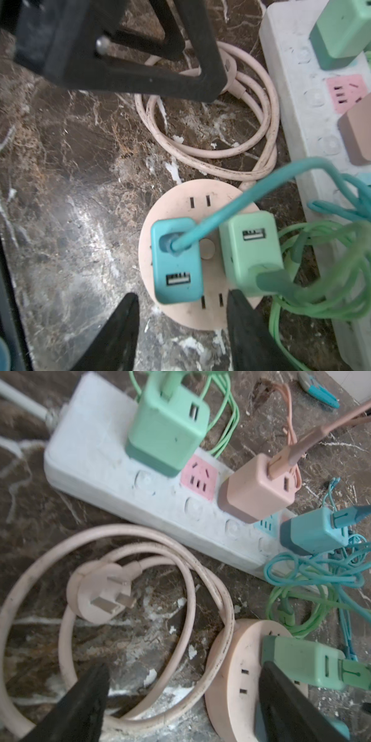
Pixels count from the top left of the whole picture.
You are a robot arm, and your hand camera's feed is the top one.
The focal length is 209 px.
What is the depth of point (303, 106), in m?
0.178
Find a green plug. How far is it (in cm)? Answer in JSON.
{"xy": [251, 253], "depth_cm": 10.8}
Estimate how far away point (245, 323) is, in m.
0.071
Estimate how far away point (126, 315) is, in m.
0.077
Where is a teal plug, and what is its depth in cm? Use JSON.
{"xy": [176, 260], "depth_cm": 10.3}
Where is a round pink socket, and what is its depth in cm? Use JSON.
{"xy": [195, 308], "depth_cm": 14.3}
